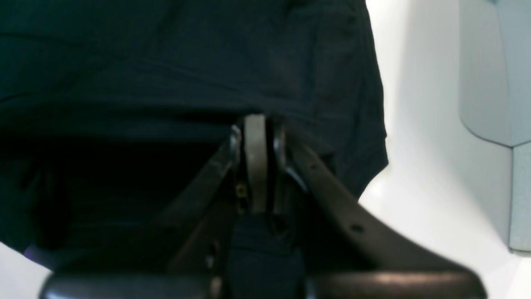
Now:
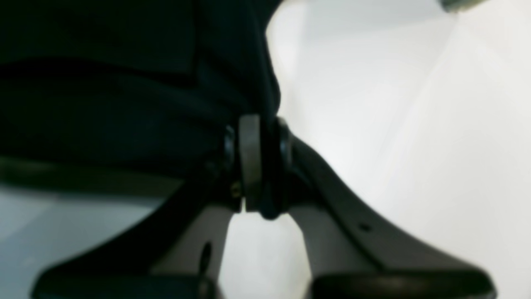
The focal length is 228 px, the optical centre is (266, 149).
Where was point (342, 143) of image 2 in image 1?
out of view
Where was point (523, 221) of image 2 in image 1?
out of view
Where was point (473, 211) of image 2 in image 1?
out of view
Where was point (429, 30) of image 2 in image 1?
[504, 283]
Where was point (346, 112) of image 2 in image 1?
out of view
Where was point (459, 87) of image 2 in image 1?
out of view
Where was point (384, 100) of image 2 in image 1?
out of view
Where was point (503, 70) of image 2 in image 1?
out of view
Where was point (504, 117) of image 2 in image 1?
out of view
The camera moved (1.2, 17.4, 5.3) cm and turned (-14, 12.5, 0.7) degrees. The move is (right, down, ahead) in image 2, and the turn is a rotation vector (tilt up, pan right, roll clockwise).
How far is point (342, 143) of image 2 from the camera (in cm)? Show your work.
Same point in image 1: out of view, so can't triangulate
Depth ≈ 18.4 cm
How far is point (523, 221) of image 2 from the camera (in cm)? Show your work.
Same point in image 1: out of view, so can't triangulate
Depth ≈ 25.5 cm
